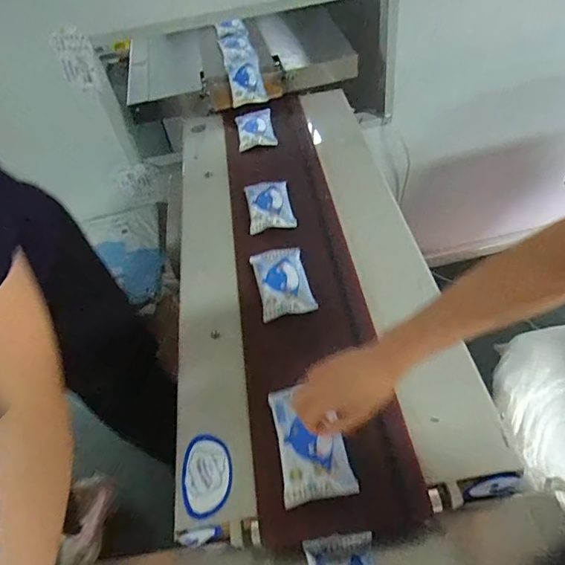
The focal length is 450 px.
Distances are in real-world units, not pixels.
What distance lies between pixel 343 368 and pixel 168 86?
1031 mm

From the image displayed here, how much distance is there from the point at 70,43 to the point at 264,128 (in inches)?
18.51

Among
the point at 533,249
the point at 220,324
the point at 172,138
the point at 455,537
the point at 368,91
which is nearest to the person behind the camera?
the point at 533,249

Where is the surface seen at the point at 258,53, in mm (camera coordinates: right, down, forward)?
(-65, -617, 1214)

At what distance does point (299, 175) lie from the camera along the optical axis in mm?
947

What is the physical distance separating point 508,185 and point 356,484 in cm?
141.2

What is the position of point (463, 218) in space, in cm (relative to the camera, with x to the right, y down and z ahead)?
(68.9, -24.5, 171.7)

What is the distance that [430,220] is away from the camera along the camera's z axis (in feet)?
5.720

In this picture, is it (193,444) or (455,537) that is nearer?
(193,444)

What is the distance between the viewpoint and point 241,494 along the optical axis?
0.545 metres

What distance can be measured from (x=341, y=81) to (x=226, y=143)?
16.41 inches

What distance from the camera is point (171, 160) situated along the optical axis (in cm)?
128.7

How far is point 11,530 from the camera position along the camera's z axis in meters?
0.481

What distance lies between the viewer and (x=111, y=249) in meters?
1.194

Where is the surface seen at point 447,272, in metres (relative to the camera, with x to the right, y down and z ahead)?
(0.686, -0.042, 1.871)

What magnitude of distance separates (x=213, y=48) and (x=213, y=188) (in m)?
0.493

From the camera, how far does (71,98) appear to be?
1.133 metres

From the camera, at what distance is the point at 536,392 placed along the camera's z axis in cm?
83.6

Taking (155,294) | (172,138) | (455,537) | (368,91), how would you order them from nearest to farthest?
1. (455,537)
2. (155,294)
3. (172,138)
4. (368,91)

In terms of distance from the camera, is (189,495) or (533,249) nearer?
(533,249)

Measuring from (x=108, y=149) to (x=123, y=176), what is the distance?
85mm

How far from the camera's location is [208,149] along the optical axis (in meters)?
1.044

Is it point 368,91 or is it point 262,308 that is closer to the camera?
point 262,308
